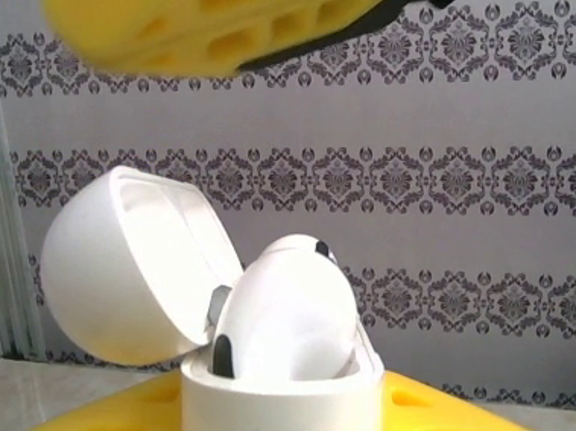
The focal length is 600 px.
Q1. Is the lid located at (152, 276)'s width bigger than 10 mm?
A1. Yep

